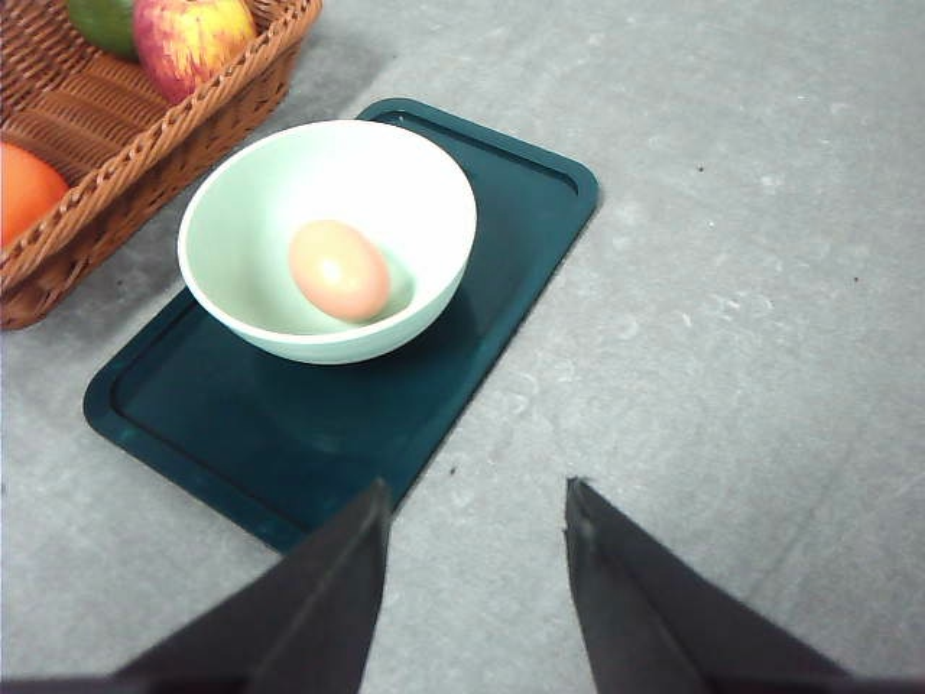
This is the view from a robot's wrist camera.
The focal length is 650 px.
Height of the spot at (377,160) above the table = 5 centimetres
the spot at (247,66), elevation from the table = 6 centimetres
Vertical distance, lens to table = 29 centimetres
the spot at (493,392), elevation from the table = 0 centimetres
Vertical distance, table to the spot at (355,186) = 4 centimetres
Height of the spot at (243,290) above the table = 3 centimetres
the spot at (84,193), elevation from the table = 6 centimetres
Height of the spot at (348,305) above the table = 3 centimetres
